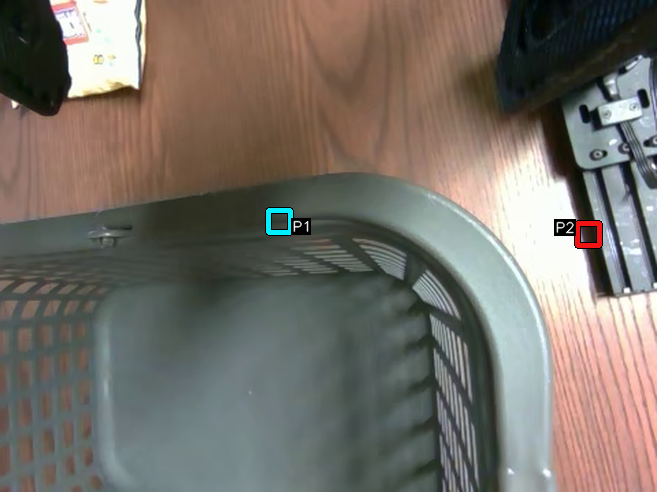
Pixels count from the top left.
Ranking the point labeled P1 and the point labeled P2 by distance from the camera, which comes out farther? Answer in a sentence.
Depth comparison of the point labeled P1 and the point labeled P2: the farther is the point labeled P2.
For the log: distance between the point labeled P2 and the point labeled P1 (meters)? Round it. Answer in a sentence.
The actual distance between the point labeled P2 and the point labeled P1 is close to 0.34 meters.
